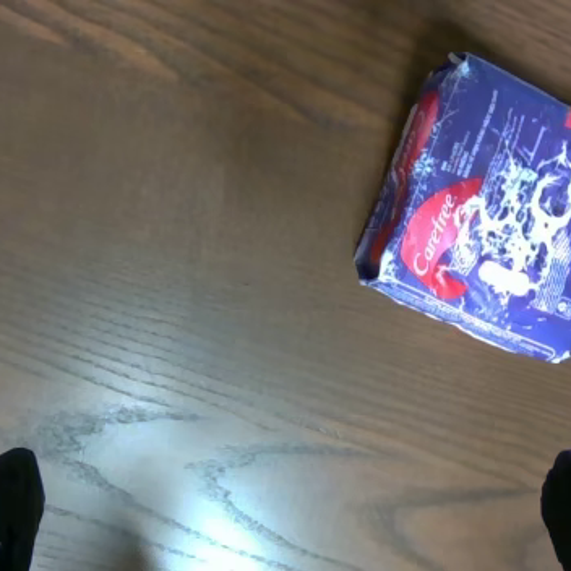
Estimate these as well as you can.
Input: Tell me how far the end effector's fingertips are from the purple packet at x=487, y=240.
Output: 7.8 in.
